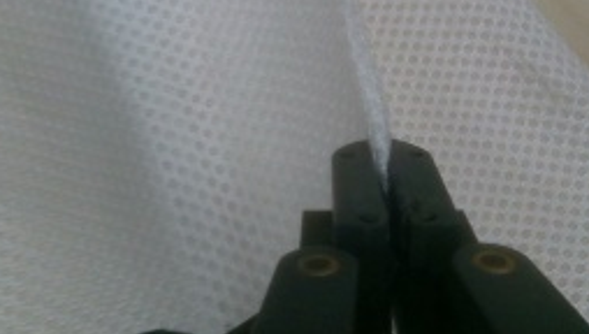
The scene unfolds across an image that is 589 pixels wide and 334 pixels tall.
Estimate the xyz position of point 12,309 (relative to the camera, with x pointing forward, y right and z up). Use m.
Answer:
(0.121, -0.064, -0.033)

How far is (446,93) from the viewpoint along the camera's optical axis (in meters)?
0.133

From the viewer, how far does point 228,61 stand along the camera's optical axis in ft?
0.435

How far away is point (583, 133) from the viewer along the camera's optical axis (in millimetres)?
124

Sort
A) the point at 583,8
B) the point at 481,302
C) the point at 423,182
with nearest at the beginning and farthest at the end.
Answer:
1. the point at 481,302
2. the point at 423,182
3. the point at 583,8

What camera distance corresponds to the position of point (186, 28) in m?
0.133

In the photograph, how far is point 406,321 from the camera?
0.079m

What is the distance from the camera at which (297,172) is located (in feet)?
0.415

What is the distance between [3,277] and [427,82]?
0.115 m

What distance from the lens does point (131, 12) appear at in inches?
5.16

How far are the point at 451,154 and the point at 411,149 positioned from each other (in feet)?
0.106

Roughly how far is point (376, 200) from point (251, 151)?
1.96 inches

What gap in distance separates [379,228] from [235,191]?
0.174ft

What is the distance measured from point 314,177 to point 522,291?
0.229 ft

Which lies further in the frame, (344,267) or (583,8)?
(583,8)

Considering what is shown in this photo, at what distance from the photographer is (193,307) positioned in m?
0.117

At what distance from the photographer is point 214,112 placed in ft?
0.422

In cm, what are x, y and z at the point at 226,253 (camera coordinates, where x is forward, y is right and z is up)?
(11.9, -1.6, -2.0)

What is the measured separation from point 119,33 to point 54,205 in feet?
0.152

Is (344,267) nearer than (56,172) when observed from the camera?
Yes

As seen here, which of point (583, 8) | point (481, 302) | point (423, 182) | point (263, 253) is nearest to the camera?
point (481, 302)

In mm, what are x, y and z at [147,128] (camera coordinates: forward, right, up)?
(127, -36, 10)

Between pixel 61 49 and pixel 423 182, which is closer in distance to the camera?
pixel 423 182
